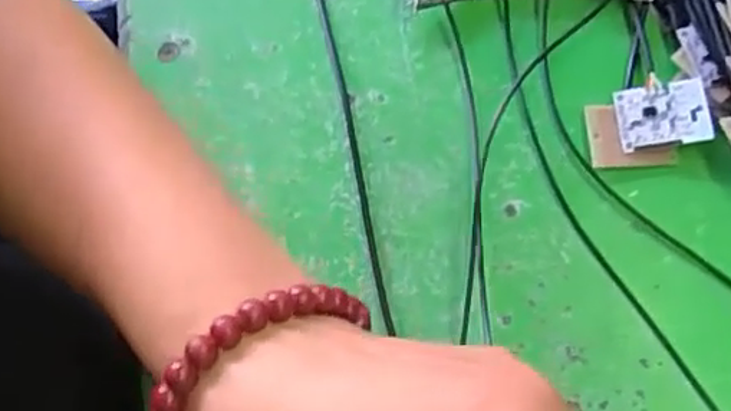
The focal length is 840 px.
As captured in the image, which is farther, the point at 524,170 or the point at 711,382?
the point at 524,170

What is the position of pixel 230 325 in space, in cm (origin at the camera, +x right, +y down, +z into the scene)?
(-3.3, 3.0, 20.8)

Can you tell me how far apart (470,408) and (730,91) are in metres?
0.189

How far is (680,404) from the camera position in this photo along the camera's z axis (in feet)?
0.921

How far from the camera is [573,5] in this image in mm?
331

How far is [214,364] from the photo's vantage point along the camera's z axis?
0.208m

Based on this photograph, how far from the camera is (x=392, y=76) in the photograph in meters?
0.329

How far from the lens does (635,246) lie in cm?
29.9

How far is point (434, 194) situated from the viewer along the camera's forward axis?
1.027 feet

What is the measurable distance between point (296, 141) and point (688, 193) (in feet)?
0.487

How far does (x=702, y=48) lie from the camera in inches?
12.42

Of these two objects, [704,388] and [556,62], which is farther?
[556,62]

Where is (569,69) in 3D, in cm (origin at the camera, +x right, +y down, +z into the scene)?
(7.8, -5.2, 31.9)

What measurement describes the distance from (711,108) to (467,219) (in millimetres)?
100

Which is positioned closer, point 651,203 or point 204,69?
point 651,203

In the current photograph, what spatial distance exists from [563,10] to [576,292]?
0.114m

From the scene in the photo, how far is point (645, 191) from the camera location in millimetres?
305

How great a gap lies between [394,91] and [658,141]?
101mm

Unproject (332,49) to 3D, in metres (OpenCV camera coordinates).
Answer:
(-0.013, -0.063, 0.339)

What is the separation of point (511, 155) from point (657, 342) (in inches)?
3.35

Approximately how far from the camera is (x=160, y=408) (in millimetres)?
210
